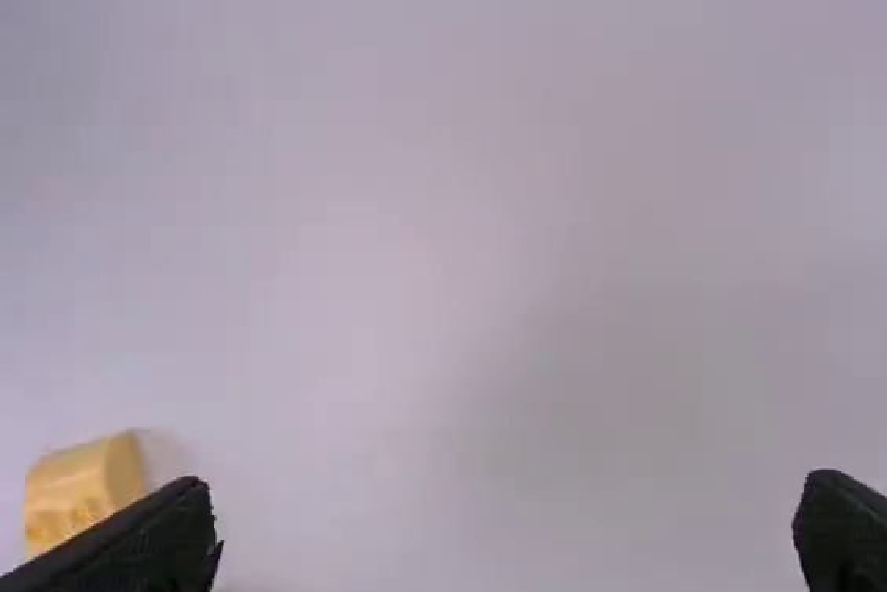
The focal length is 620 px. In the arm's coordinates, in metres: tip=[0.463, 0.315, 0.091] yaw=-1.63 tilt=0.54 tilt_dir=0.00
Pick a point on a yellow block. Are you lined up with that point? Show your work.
Yellow block: at (82, 490)
Spot straight below the gripper: (523, 414)
Error right in the image ≈ -0.148 m
Error up in the image ≈ -0.023 m
Image right, in the arm's axes = (cos(yaw), sin(yaw)) = (cos(-1.63), sin(-1.63)) = (-0.059, -0.998)
Image up, in the arm's axes = (-sin(yaw), cos(yaw)) = (0.998, -0.059)
Move = error right × image right + error up × image up = -0.148 × (-0.059, -0.998) + (-0.023) × (0.998, -0.059) = (-0.014, 0.149) m
Target = tip + move = (0.463, 0.315) + (-0.014, 0.149) = (0.449, 0.464) m
Length of the move = √((-0.014)² + 0.149²) = 0.150 m
Lined up (within 0.02 m)? 0.150 ≥ 0.02, so no
